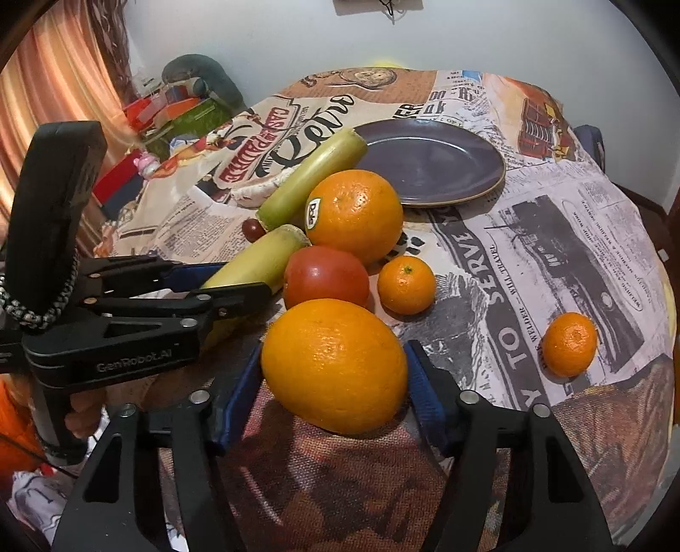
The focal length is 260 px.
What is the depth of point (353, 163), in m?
0.201
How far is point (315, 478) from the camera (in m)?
0.092
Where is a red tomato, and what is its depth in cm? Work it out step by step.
Position in the image: (317, 271)
Edges: (284, 278), (368, 275)
Apparent size = sqrt((368 - 284)**2 + (278 - 275)**2) = 84 px
Actual size ~ 4.5 cm
Distance = focal length * actual size / apparent size = 260 * 4.5 / 84 = 13.9 cm
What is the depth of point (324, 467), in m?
0.097
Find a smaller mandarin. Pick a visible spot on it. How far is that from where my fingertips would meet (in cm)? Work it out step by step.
Where the fingertips would meet: at (334, 353), depth ~ 12.9 cm
Smaller mandarin: at (407, 284), depth ~ 13.5 cm
Forward = object depth - fingertip depth = 13.5 - 12.9 = 0.6 cm
Right of the fingertips ~ 3.9 cm
Down from the fingertips ~ -3.5 cm
Total distance = sqrt(forward**2 + right**2 + down**2) = sqrt(0.6**2 + 3.9**2 + (-3.5)**2) = 5.3 cm
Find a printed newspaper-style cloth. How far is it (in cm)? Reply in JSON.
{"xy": [553, 242], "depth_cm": 15.8}
